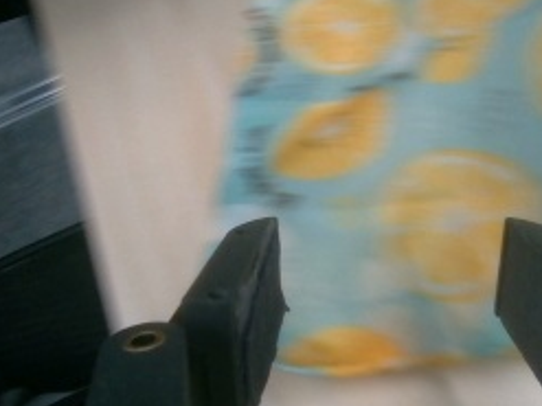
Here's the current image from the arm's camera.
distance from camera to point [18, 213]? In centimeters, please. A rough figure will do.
It's roughly 120 cm from the lens.
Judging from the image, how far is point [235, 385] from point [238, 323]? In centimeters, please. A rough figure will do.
Best guess: 1 cm.
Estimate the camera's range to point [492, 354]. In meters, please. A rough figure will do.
0.13 m from the camera.
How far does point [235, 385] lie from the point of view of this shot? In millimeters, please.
About 72 mm from the camera.
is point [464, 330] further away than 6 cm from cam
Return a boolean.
True
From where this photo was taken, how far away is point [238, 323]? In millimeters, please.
72 mm from the camera.
